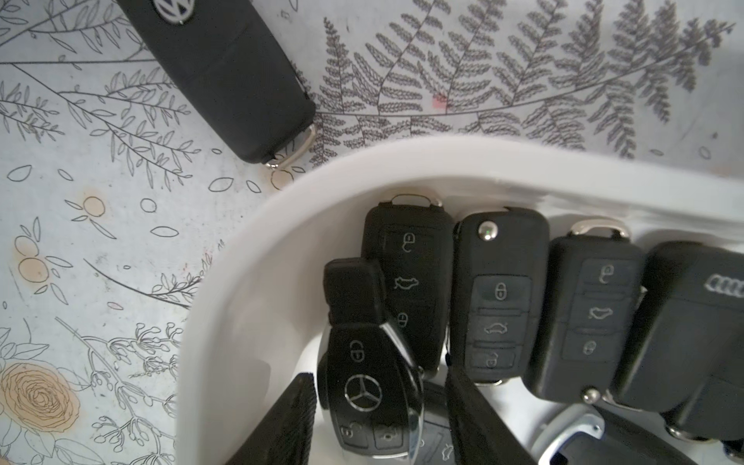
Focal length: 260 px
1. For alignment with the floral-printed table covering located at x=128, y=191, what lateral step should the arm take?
Approximately 10.1 centimeters left.
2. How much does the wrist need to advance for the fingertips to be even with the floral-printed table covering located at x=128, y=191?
Close to 4.0 centimeters.
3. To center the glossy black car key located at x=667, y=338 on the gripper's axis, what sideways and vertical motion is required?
About 10.5 centimeters right and 1.5 centimeters up.
